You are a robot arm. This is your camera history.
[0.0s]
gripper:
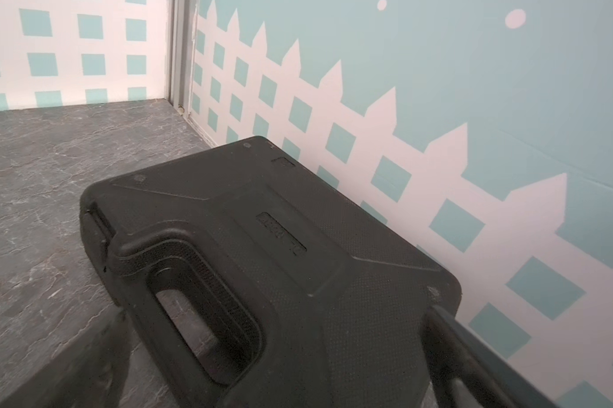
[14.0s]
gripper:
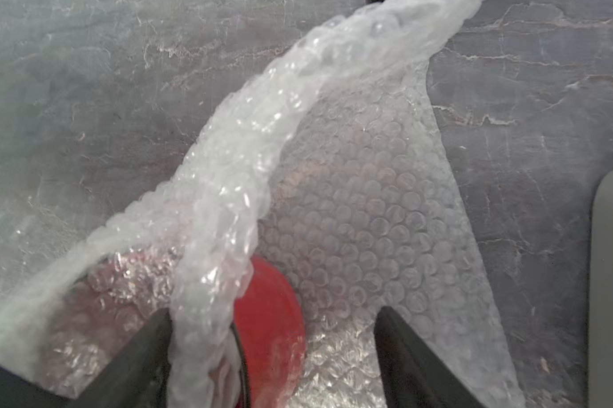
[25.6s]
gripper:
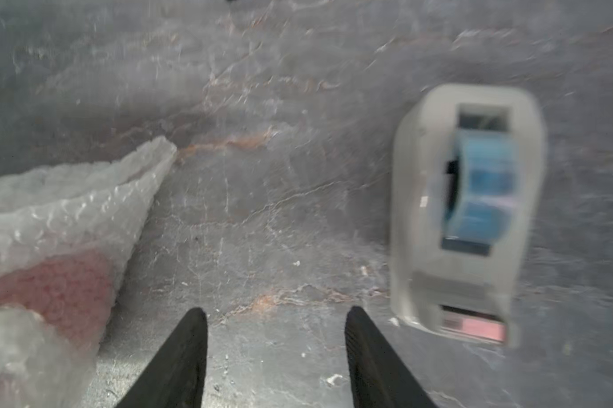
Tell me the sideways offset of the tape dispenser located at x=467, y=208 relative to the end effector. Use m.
right by 0.079
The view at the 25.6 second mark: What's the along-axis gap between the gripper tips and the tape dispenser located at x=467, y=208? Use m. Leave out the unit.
0.042
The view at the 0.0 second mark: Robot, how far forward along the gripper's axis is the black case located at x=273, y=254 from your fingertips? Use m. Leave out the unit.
0.089
